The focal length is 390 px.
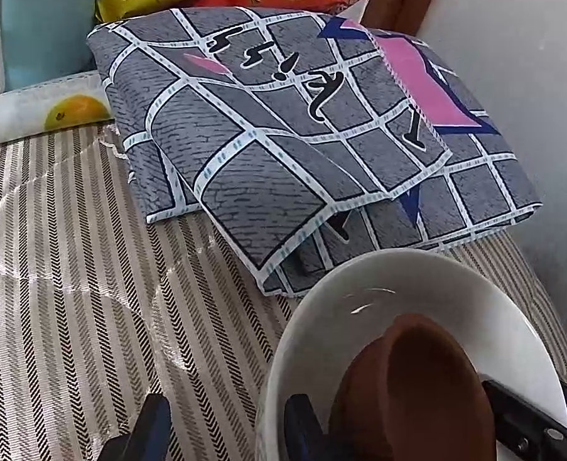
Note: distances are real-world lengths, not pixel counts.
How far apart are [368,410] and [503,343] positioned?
0.254 feet

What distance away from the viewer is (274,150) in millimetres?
143

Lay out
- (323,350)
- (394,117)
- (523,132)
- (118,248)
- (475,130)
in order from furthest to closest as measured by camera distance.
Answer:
(523,132) > (475,130) > (394,117) > (118,248) > (323,350)

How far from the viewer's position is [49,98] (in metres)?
0.189

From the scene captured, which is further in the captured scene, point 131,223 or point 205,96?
point 131,223

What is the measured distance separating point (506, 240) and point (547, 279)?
6.06 inches

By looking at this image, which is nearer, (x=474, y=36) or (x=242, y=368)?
(x=242, y=368)

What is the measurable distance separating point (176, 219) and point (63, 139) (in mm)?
98

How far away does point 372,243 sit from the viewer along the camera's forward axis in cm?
20.3

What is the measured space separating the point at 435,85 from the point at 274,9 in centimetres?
12.7

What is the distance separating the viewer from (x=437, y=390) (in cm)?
11.8

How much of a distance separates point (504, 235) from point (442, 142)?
0.095 metres

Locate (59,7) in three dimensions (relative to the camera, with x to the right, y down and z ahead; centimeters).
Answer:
(-13.9, -16.1, 19.6)

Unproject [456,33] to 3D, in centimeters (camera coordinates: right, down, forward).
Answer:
(22.0, -25.3, 40.1)

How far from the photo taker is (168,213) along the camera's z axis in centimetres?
17.4

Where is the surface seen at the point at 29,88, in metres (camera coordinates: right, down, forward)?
(-0.147, -0.095, 0.186)

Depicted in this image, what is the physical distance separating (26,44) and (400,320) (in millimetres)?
261

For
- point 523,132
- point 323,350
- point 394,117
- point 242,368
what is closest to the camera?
point 323,350

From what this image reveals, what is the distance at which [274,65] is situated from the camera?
0.213 metres

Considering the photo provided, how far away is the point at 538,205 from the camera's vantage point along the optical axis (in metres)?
0.235

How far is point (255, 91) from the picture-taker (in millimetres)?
196

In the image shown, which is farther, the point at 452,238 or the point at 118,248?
the point at 452,238

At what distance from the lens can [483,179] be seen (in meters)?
0.241
